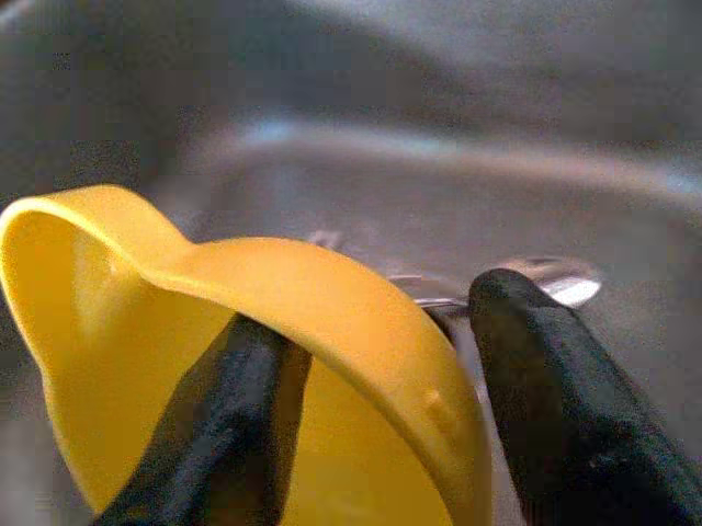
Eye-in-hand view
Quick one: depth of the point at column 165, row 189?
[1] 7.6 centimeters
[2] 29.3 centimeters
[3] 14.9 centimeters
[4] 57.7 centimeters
2

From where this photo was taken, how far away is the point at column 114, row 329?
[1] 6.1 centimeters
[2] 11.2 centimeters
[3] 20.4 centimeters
2

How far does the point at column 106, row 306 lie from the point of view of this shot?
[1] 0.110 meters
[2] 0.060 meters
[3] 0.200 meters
1

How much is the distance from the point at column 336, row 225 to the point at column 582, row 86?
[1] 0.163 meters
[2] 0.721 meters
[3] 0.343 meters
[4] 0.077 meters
1

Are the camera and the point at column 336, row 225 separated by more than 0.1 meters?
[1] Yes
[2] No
1

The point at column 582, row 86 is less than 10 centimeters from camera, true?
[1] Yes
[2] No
2

